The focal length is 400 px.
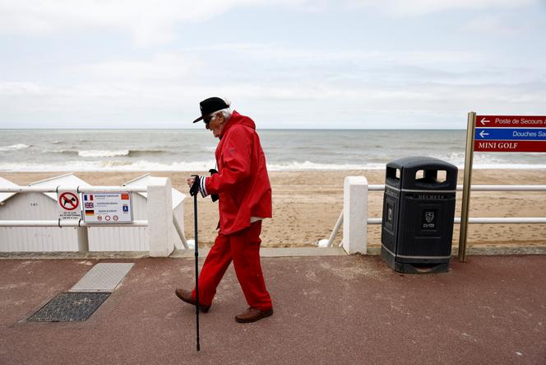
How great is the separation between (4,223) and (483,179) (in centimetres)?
2349

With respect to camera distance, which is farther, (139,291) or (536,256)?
(536,256)

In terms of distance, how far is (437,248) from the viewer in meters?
4.56

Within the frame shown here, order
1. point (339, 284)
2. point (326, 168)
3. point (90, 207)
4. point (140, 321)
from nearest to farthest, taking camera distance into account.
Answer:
point (140, 321) → point (339, 284) → point (90, 207) → point (326, 168)

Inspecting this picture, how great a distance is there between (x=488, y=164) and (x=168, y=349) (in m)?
35.6

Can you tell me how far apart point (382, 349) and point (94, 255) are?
383 cm

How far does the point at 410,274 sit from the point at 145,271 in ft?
10.1

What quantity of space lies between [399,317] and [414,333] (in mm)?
265

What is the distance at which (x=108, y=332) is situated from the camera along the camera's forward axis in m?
3.38

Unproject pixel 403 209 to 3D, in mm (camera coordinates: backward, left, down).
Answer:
(-4480, -1457, 303)

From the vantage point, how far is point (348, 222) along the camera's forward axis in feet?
17.0

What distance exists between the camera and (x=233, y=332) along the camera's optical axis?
3391 mm

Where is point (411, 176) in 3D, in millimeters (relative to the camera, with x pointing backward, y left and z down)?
(-4402, -1521, -63)

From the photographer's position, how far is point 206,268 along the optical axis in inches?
145

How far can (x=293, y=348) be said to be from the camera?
10.3 feet

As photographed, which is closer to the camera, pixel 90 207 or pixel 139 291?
pixel 139 291

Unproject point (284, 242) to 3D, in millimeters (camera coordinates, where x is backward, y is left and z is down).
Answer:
(-10750, -298, 1610)

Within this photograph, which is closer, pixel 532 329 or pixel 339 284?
pixel 532 329

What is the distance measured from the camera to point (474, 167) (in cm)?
2791

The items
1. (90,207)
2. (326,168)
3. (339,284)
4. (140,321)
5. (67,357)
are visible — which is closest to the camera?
(67,357)

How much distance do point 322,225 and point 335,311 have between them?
29.6ft

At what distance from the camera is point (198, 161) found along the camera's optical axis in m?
36.4

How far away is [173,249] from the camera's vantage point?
5336 millimetres
